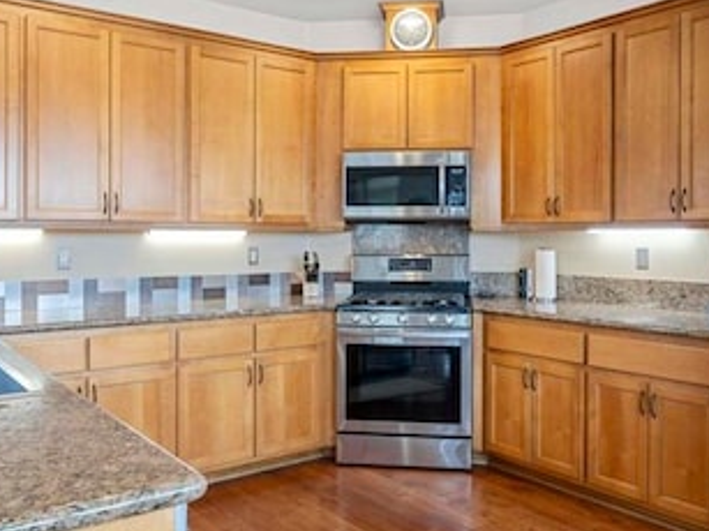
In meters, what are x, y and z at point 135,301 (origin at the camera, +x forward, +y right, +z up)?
(3.96, -1.20, -0.19)

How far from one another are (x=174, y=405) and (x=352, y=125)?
1872 mm

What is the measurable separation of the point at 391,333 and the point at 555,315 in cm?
89

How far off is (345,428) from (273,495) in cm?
58

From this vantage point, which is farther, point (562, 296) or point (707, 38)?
point (562, 296)

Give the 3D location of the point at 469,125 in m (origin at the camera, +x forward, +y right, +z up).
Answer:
(4.11, 0.67, 0.81)

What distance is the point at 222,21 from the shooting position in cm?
423

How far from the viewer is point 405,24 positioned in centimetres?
416

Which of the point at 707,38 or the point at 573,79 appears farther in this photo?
the point at 573,79

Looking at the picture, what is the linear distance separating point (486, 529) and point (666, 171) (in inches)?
72.5

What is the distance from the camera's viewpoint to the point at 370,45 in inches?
175

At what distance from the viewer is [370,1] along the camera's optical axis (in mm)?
4081

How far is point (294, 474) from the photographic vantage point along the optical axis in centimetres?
390

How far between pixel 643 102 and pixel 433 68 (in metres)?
1.23

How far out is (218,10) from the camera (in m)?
4.19

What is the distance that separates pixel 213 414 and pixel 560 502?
177cm

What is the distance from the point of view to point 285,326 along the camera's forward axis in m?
3.94

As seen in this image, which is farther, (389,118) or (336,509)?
(389,118)

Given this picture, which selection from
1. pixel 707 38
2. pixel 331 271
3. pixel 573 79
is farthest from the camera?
pixel 331 271

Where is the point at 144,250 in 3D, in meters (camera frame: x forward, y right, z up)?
(4.05, -1.17, 0.09)

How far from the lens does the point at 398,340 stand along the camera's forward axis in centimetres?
393

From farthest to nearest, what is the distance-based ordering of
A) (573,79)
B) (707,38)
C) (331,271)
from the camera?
1. (331,271)
2. (573,79)
3. (707,38)

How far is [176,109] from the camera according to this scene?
149 inches
